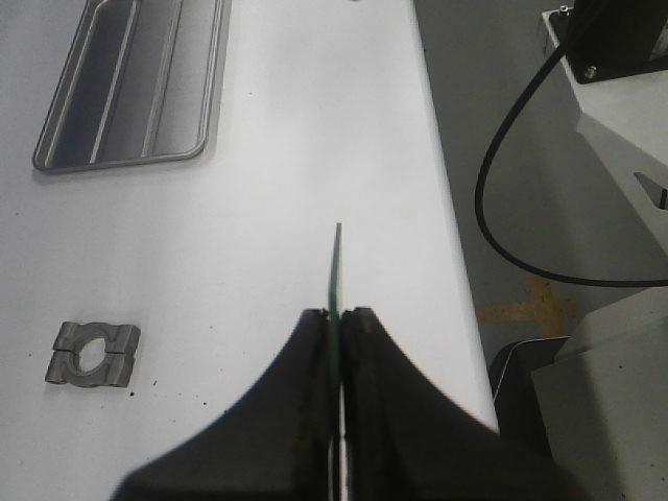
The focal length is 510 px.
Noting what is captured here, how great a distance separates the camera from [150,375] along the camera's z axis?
1.065ft

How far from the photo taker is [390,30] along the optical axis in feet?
1.496

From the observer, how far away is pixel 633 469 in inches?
22.59

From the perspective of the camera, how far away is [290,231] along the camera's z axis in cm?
36.4

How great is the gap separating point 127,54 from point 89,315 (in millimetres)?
265

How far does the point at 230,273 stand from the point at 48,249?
14.7cm

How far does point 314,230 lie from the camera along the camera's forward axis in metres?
0.362

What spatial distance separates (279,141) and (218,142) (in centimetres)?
5.1

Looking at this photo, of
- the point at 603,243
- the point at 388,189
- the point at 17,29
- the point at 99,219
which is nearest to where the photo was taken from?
the point at 388,189

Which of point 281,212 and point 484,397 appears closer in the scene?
point 484,397

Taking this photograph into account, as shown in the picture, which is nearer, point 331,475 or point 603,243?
point 331,475

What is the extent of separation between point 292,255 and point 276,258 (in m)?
0.012

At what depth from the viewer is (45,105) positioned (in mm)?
472

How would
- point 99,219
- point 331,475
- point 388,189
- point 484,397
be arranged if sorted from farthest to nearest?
point 99,219, point 388,189, point 484,397, point 331,475

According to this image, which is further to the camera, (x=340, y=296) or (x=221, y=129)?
(x=221, y=129)

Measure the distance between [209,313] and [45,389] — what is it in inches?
4.41

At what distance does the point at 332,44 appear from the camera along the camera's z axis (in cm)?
45.8

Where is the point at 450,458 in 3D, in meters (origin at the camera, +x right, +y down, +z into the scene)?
(0.014, 0.028, 0.062)

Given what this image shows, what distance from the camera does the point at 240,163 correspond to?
40.4 cm

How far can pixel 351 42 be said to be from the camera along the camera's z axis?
1.498ft

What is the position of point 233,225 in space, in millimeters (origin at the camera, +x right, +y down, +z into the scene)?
(-74, -1, 375)

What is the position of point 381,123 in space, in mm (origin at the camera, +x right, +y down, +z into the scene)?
(37, -81, 402)

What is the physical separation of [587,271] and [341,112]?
2.726 ft
